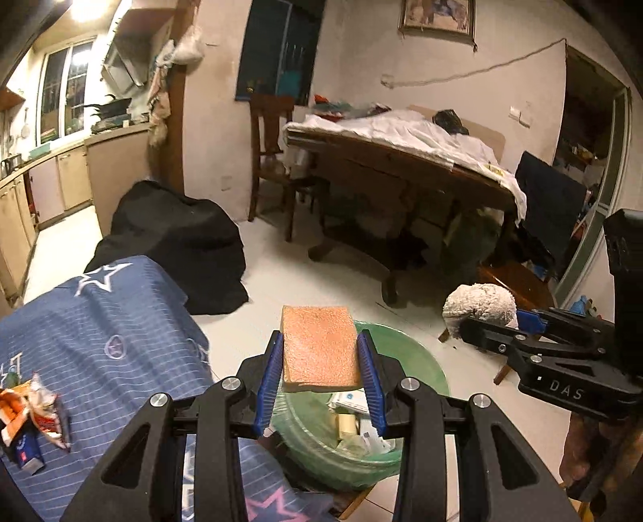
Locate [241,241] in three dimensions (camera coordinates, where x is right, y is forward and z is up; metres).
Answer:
(-0.469, 1.410, 0.201)

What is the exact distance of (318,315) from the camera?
0.441 feet

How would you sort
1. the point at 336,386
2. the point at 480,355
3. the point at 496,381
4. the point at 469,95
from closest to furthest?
the point at 336,386 → the point at 496,381 → the point at 480,355 → the point at 469,95

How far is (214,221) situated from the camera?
1.174 m

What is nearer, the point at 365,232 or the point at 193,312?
the point at 193,312

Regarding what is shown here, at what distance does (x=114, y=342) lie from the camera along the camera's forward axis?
0.838ft

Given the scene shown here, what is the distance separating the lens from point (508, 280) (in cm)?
76.1

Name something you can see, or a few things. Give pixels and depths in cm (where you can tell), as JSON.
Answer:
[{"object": "black bag", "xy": [176, 241], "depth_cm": 96.9}, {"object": "wooden table", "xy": [401, 160], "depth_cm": 61.5}, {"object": "blue star cloth", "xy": [101, 321]}, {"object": "rag", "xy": [480, 303], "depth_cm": 14.1}, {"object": "orange sponge", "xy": [320, 349], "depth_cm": 11.8}, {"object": "chair", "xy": [273, 152], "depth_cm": 159.2}]

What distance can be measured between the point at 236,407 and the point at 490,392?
114.3 centimetres

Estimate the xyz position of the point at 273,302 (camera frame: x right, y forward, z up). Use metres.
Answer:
(-0.216, 1.121, -0.127)

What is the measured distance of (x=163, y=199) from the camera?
1.119 meters

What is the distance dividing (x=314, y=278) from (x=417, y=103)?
1477 mm

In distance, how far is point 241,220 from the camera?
1.765 m

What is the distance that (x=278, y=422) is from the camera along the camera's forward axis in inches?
10.78

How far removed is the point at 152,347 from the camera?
0.270 meters

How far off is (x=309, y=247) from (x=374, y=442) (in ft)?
4.276

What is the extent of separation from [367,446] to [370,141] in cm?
77.3
